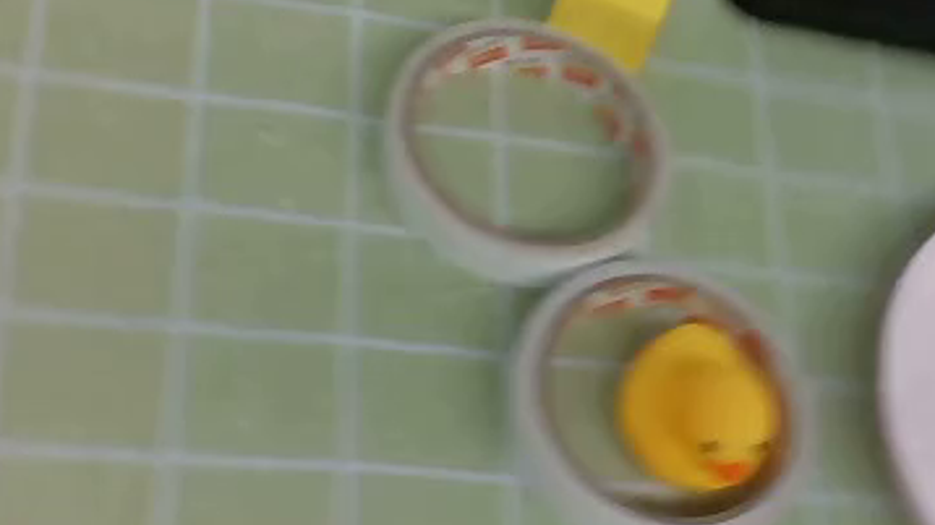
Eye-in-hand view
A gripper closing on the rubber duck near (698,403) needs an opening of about 4.9 centimetres.
